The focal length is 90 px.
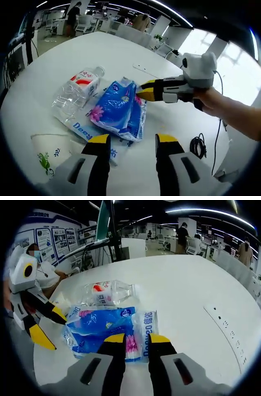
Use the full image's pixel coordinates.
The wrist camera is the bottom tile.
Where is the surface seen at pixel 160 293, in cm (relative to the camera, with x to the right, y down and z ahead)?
(7.4, -0.4, 24.0)

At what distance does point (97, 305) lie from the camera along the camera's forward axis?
201 millimetres

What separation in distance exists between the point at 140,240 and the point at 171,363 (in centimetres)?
204.3

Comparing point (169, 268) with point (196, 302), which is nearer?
point (196, 302)

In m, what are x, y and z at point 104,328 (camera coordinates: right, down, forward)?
(-0.051, 0.056, 0.131)

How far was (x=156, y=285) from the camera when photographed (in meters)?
0.269

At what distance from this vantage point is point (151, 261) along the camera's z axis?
17.62 inches

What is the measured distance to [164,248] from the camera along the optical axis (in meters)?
3.772

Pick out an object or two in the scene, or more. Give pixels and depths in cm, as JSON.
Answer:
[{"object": "bottle", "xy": [107, 291], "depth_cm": 18.5}]

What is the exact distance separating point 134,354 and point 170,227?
5936mm

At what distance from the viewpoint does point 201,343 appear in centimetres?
11.4

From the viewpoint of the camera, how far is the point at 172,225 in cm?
359.5

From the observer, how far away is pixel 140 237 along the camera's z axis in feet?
7.443

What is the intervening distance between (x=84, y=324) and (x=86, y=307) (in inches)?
2.87

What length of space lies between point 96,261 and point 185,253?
10.253ft

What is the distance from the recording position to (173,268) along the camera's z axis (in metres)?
0.365

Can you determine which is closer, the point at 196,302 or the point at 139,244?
the point at 196,302

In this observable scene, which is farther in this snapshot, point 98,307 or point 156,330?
point 98,307
